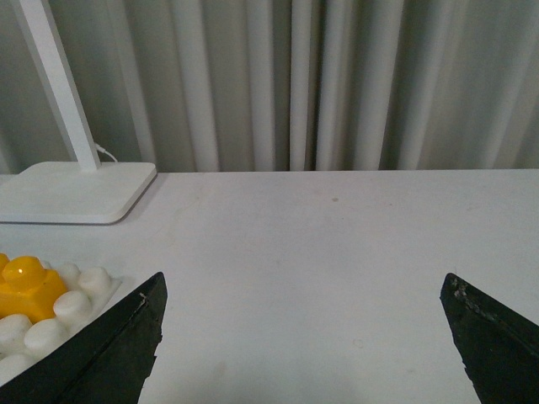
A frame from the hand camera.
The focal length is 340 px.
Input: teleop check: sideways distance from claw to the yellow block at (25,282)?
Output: left by 21.1 centimeters
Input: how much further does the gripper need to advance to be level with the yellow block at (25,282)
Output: approx. 13.0 centimeters
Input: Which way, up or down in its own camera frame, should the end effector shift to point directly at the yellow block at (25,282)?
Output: down
